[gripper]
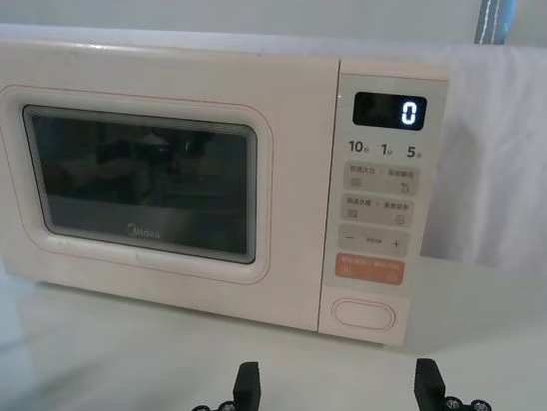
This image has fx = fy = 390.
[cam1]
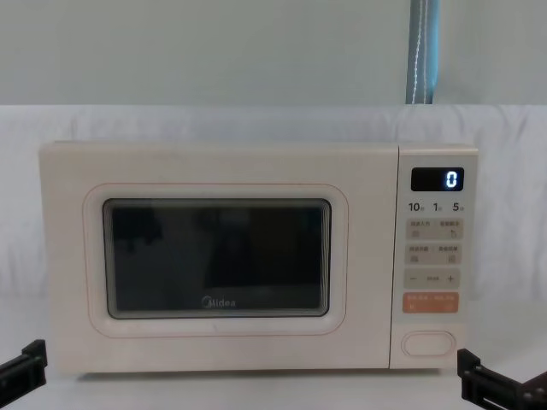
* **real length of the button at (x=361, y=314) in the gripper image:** 0.056 m.
